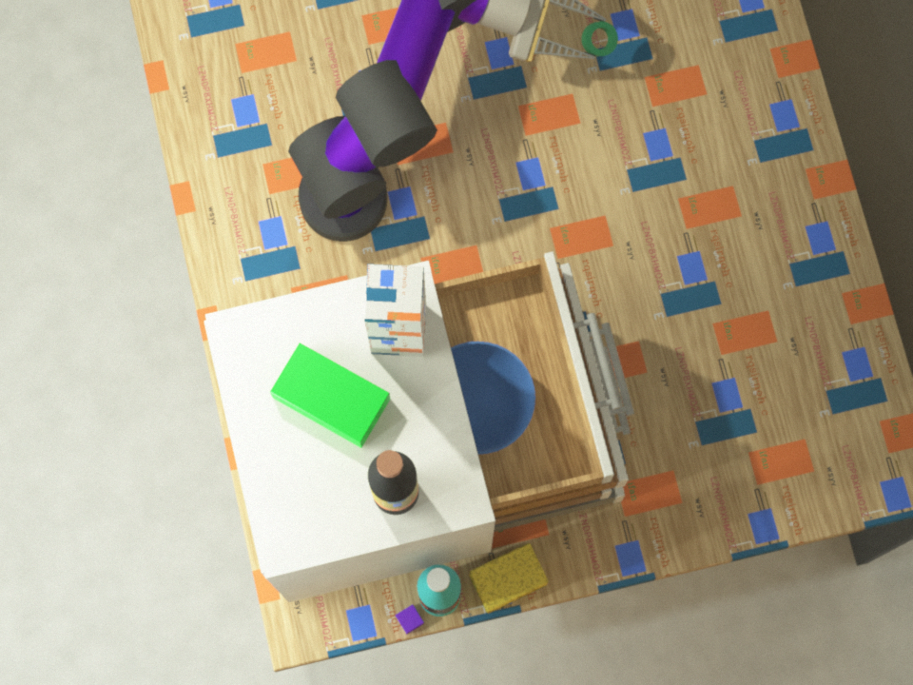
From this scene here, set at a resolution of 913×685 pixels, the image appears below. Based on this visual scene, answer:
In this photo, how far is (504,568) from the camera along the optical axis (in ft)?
8.931

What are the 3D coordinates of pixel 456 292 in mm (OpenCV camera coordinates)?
(-1, -68, 2578)

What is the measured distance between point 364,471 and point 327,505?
0.212 feet

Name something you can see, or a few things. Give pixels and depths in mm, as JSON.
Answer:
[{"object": "block", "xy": [409, 619], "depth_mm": 2725}, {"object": "bowl", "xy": [494, 393], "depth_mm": 2550}]

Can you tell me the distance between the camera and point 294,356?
244.3 cm

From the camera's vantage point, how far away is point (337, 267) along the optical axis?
9.397 feet

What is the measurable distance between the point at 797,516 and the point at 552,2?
83.0cm

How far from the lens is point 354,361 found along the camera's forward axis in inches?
97.80

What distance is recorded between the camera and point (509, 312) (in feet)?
8.461

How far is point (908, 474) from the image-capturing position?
109.97 inches

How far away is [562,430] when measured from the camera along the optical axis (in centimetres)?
254.3

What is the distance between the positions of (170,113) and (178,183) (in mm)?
112

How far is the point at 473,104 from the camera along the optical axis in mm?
2922

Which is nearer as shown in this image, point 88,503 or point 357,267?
point 357,267

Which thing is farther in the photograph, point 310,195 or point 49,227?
point 49,227

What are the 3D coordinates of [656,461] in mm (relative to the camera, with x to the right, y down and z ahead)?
(294, 175, 2798)

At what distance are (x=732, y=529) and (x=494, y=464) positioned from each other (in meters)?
0.442

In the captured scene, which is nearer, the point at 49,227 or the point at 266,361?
the point at 266,361
